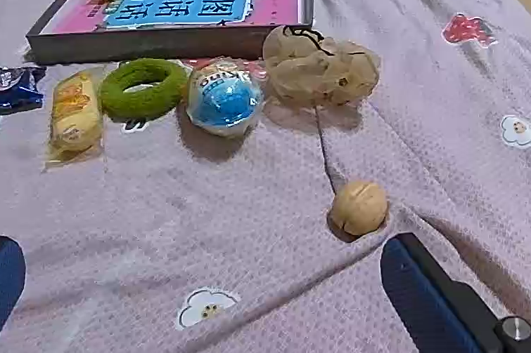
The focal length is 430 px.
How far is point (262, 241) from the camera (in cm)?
24.2
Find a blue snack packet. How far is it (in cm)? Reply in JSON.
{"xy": [8, 90], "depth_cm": 37.3}
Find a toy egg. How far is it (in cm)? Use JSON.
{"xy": [359, 210], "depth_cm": 23.3}
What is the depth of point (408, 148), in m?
0.278
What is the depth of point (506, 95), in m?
0.299
